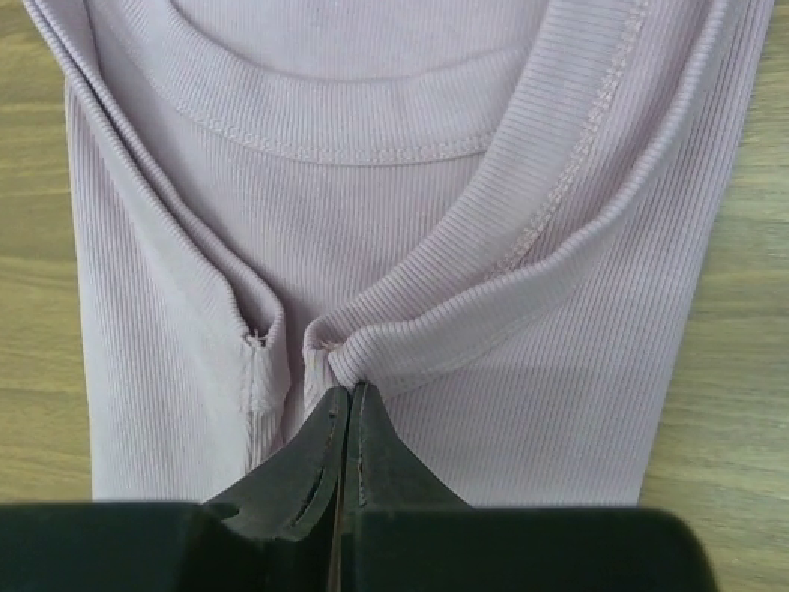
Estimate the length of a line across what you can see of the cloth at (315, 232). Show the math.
Real size ≈ 20.2 cm
Opposite edges: (75, 232), (708, 232)
Apparent size = 708 − 75 = 633 px
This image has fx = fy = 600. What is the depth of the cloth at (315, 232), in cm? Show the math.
Depth = focal length × real size ÷ apparent size = 600 × 20.2 ÷ 633 = 19.1 cm
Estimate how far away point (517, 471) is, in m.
0.18
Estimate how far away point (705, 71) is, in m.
0.14
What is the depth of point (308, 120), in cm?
18.2
